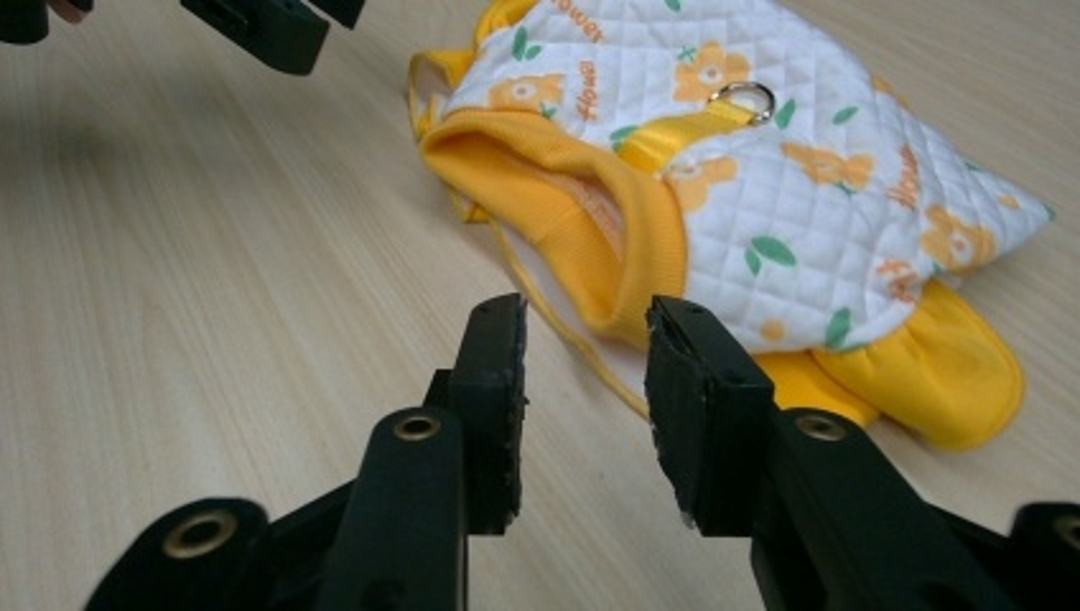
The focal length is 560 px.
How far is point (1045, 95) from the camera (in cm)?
25.4
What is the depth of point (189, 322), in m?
0.198
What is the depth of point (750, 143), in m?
0.184
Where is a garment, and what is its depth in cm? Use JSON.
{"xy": [801, 222], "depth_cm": 16.4}
